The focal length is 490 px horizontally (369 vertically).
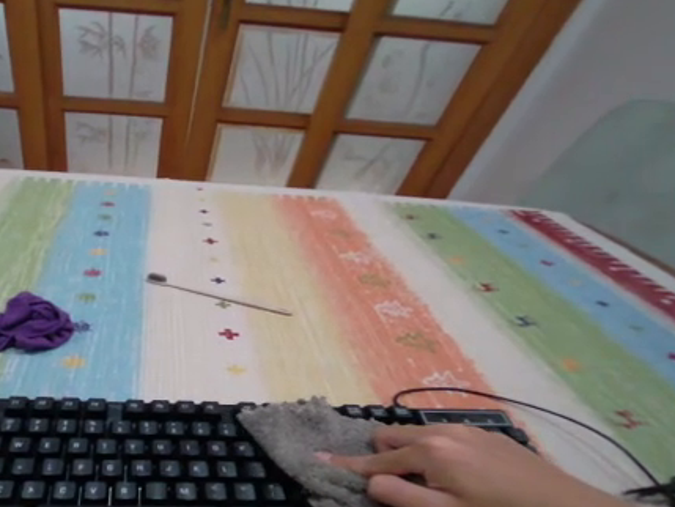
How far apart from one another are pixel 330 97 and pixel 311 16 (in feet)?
1.205

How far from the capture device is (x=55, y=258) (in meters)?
0.522

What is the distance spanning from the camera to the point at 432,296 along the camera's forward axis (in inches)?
26.25

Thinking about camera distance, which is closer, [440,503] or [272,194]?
[440,503]

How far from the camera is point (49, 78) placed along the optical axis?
1.826 meters

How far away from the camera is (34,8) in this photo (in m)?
1.630

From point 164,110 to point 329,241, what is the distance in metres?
1.634

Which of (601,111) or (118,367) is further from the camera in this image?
(601,111)

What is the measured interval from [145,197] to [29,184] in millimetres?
191

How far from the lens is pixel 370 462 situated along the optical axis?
30.9cm

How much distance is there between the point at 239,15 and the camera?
1.906 metres

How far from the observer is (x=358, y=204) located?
93.1 centimetres

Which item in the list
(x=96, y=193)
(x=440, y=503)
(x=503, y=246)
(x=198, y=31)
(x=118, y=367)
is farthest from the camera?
(x=198, y=31)

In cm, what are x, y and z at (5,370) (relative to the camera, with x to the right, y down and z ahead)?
(-26.6, 12.3, 33.3)

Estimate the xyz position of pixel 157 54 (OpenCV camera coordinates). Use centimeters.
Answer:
(-66.3, -97.7, 189.7)

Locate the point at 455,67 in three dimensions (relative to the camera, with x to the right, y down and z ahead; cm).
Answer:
(37.9, -90.4, 233.5)

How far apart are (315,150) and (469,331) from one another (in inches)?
76.14

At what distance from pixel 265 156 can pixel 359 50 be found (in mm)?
585

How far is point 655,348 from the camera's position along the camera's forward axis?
2.251 ft

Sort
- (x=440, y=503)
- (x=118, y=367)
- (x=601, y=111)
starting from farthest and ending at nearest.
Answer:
(x=601, y=111) > (x=118, y=367) > (x=440, y=503)

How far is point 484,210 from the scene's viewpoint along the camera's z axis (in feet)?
3.418

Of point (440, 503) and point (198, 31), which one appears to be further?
point (198, 31)

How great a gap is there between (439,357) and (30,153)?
6.870ft
